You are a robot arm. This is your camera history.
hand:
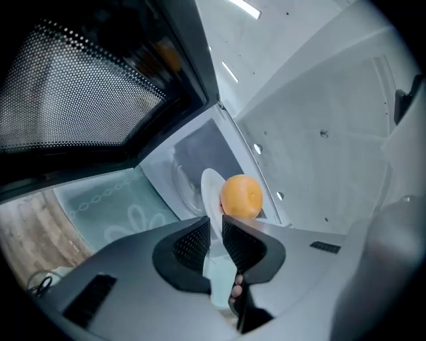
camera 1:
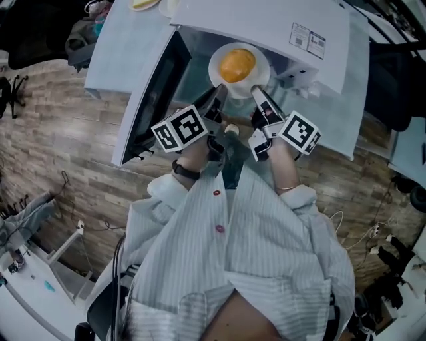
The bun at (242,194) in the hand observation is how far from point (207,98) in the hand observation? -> 0.142 m
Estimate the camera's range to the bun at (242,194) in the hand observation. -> 0.131 m
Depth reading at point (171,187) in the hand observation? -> 0.237 m
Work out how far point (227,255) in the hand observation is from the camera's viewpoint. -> 0.237 m
